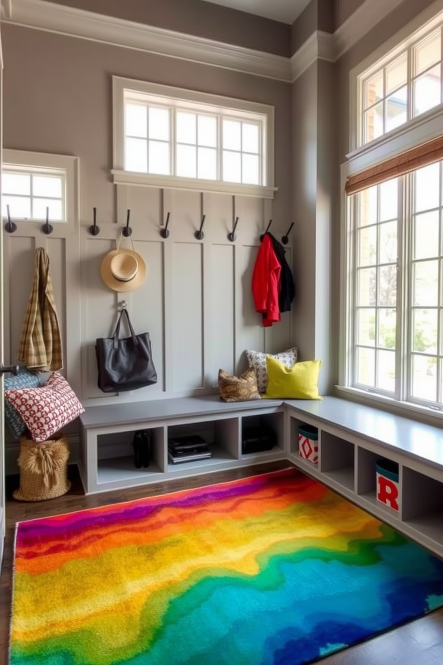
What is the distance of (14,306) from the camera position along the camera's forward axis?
287 centimetres

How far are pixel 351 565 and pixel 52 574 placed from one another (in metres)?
1.35

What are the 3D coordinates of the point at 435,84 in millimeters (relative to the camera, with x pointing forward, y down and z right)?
(2516, -1496, 1293)

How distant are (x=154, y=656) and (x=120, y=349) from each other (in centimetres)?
202

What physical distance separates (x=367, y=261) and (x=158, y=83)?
212cm

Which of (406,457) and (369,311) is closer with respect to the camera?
(406,457)

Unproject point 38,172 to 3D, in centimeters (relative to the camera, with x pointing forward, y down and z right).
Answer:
(299, -115, -132)

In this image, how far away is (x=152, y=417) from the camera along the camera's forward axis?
2.78 m

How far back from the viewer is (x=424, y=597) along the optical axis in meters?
1.68

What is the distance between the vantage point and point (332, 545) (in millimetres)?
2059

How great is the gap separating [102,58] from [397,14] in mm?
2077

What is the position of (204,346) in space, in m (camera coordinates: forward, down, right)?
(3.44, 0.12, -0.14)

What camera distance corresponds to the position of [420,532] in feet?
6.89

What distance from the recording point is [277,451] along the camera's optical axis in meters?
3.26

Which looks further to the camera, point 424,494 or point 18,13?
point 18,13

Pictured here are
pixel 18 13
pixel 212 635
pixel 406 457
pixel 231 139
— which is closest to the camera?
pixel 212 635

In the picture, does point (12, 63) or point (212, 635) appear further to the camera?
point (12, 63)

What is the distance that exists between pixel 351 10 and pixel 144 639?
13.2ft

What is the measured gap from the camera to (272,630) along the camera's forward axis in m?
1.52

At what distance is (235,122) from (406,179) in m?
1.60

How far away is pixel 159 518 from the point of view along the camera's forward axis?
7.72 ft

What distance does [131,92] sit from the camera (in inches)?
126

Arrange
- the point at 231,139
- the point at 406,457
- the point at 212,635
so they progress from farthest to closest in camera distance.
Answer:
the point at 231,139
the point at 406,457
the point at 212,635
